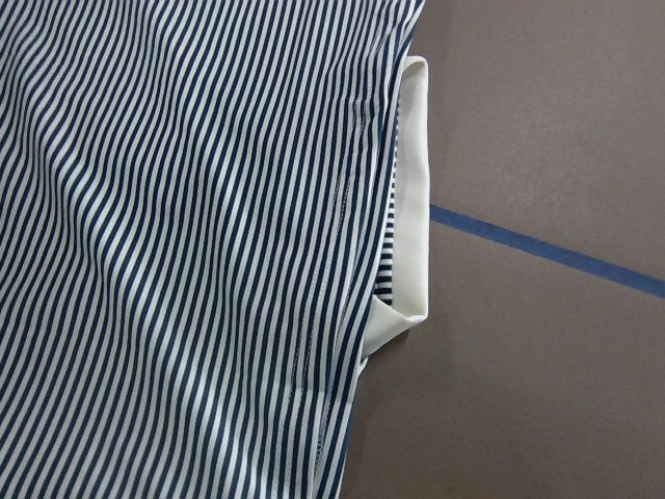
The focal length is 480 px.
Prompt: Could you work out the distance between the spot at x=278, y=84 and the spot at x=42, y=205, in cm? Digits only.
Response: 16.2

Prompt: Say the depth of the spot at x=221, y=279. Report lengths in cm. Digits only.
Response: 27.3

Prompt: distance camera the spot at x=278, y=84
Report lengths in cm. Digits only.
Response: 30.8

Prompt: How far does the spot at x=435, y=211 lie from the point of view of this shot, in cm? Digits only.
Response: 29.5

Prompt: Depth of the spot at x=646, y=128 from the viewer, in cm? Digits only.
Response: 30.7

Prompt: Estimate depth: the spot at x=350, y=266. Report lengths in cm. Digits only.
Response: 26.7

